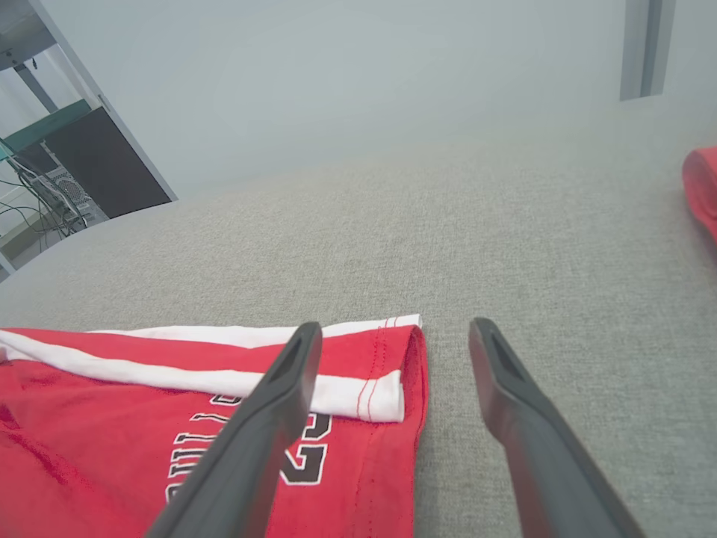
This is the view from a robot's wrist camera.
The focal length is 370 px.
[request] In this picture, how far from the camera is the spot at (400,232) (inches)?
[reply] 10.1in or so.
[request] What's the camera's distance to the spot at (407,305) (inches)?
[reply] 7.9in or so.
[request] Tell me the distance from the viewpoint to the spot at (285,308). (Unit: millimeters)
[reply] Roughly 234mm.
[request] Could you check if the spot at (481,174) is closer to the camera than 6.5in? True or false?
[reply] false
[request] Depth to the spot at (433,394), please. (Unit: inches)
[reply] Its depth is about 6.1in.
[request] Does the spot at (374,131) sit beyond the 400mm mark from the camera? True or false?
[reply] true
